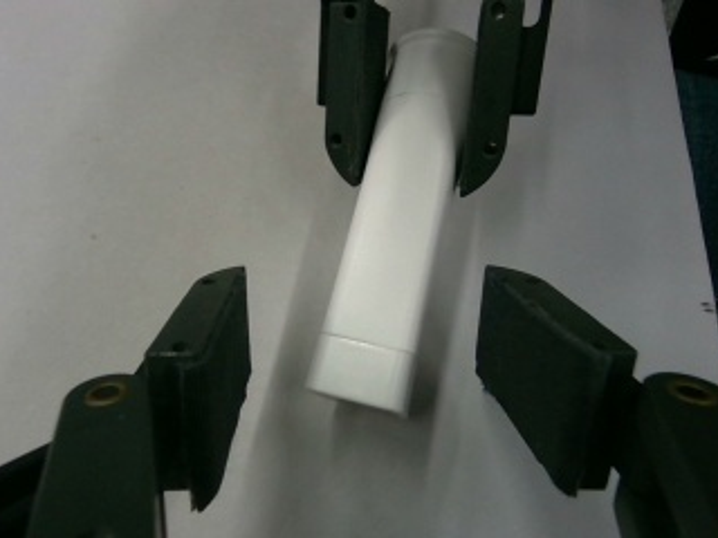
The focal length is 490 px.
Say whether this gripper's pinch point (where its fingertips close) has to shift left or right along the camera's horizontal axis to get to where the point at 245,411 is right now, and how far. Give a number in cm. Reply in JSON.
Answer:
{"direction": "left", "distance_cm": 3.0}

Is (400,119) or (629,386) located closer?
(629,386)

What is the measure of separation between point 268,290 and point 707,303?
0.115 metres

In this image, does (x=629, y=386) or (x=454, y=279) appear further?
(x=454, y=279)

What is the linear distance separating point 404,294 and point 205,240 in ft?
0.234

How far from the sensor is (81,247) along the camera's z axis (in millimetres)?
144

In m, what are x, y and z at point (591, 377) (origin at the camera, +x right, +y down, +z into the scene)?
(0.030, 0.014, 0.066)

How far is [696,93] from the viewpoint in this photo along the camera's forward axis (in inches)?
9.77

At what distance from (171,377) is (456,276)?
0.090 m

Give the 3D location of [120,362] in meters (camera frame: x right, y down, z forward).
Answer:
(-0.064, 0.025, 0.126)

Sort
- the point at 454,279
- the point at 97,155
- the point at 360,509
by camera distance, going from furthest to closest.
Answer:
the point at 97,155 → the point at 454,279 → the point at 360,509

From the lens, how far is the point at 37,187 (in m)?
0.155

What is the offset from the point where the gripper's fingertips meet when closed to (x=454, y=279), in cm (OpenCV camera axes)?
(2.4, -0.5, 2.2)

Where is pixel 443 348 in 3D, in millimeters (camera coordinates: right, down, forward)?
(21, 20, 127)

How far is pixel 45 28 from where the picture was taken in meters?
0.198

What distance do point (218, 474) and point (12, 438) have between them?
0.081 m

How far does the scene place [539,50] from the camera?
0.347ft

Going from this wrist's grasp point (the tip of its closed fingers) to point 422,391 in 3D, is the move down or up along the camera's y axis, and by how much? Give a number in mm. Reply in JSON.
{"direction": "down", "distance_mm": 23}

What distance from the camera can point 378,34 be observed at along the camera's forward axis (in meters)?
0.114

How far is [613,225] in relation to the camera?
14.3 centimetres

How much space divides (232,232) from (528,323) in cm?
9.5

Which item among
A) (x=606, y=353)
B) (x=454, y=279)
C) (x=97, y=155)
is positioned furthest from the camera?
(x=97, y=155)

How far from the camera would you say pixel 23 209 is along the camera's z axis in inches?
5.95

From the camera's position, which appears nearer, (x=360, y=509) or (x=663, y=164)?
(x=360, y=509)

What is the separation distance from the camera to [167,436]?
6.5 centimetres

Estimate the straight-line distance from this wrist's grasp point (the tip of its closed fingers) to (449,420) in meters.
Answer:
0.035
